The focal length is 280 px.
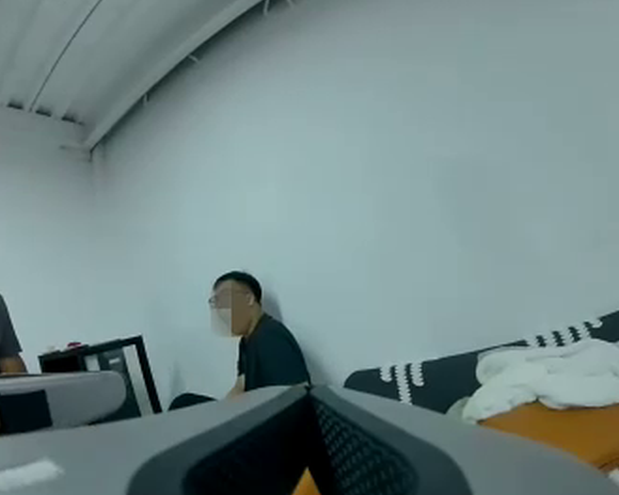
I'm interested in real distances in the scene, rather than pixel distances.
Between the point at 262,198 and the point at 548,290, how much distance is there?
1280mm

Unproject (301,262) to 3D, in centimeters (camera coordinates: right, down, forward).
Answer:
(-3.4, 6.8, 129.3)

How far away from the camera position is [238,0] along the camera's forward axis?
128.8 cm

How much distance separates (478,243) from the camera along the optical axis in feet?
3.165

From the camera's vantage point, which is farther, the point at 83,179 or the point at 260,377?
the point at 83,179

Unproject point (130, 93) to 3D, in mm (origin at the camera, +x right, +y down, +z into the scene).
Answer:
(-1290, -1110, 1740)

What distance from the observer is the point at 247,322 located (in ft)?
3.775

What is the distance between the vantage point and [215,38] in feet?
5.237

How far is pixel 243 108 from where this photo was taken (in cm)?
146.2

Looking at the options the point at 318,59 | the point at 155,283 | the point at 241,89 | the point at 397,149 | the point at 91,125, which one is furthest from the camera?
the point at 91,125

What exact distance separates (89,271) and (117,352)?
1.175 meters

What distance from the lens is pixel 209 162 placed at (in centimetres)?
156.5

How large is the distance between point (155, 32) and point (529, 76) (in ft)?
6.948

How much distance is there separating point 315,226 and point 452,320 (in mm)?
686

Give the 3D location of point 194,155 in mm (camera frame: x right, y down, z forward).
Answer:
(-691, -555, 1624)

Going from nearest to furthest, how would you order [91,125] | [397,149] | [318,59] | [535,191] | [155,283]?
[535,191], [397,149], [318,59], [155,283], [91,125]

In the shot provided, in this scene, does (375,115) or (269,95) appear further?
(269,95)

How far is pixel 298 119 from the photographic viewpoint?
51.53 inches

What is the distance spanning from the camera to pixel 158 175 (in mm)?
1791

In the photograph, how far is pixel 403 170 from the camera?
42.98 inches

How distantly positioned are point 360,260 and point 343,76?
2.777 feet

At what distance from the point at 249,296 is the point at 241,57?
1.356 m

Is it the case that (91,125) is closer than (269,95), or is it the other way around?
(269,95)
